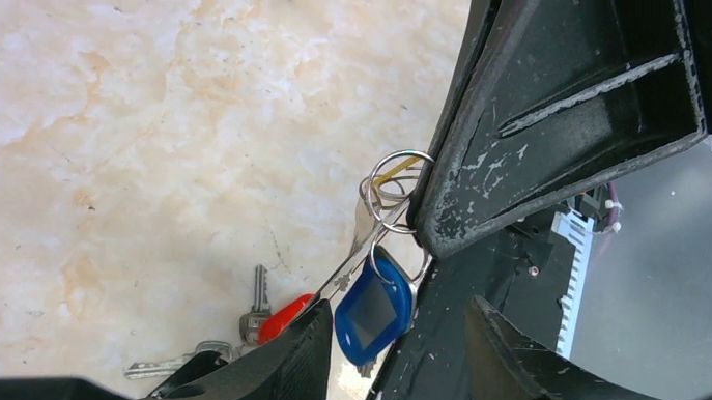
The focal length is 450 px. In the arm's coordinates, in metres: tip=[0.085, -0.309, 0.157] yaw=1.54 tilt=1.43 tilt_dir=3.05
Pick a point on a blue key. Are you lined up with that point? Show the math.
Blue key: at (376, 306)
Spot straight below the gripper: (401, 306)
Error right in the image ≈ -0.015 m
Error up in the image ≈ -0.009 m
Image right, in the arm's axes = (cos(yaw), sin(yaw)) = (cos(1.54), sin(1.54)) = (0.031, 1.000)
Image up, in the arm's axes = (-sin(yaw), cos(yaw)) = (-1.000, 0.031)
Move = error right × image right + error up × image up = -0.015 × (0.031, 1.000) + (-0.009) × (-1.000, 0.031) = (0.009, -0.015) m
Goal = tip + move = (0.085, -0.309) + (0.009, -0.015) = (0.094, -0.324) m
Distance to move = √(0.009² + (-0.015)²) = 0.017 m
Lined up (within 0.02 m)? 0.017 < 0.02, so yes
